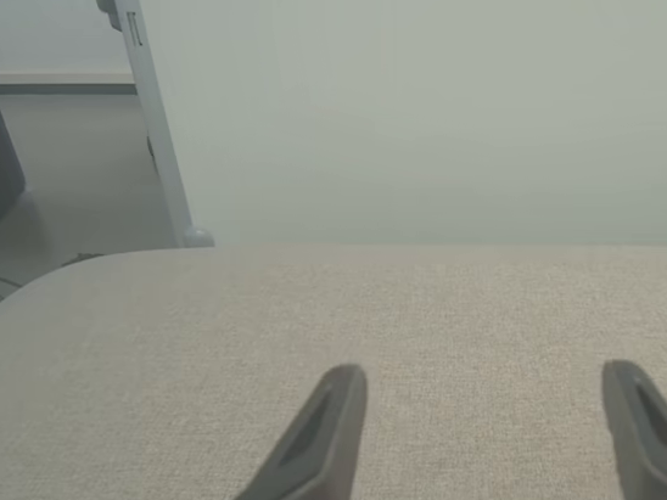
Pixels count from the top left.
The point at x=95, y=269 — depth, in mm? 530
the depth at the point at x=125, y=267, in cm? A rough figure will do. 52
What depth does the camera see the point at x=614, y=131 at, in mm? 695
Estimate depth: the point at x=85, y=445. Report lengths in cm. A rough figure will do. 31
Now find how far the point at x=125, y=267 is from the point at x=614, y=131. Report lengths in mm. 548
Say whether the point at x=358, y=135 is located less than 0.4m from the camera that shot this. no
